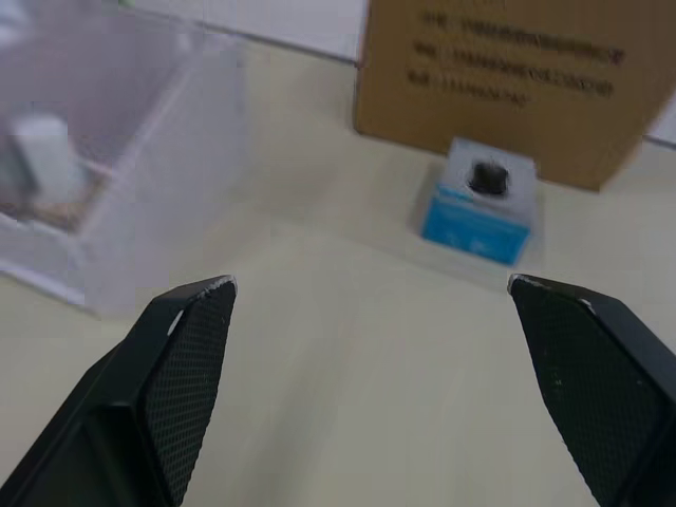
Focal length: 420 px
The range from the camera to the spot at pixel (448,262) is 34.9 cm.
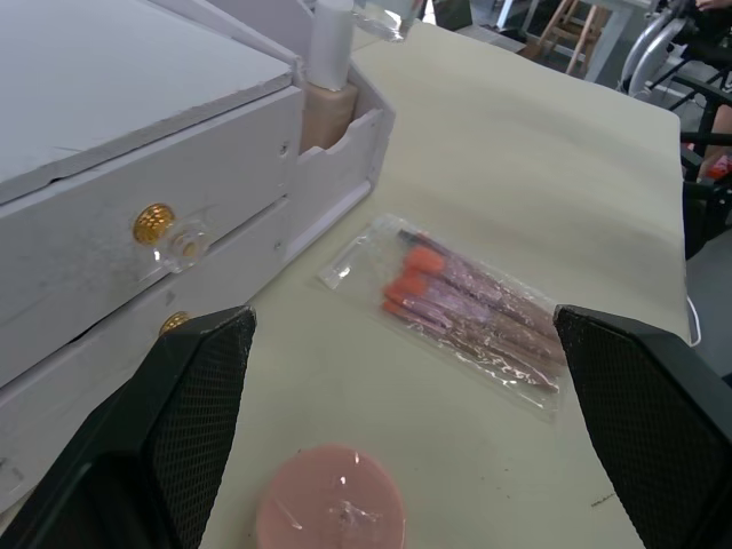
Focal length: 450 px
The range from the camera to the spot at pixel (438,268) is 28.3 cm.
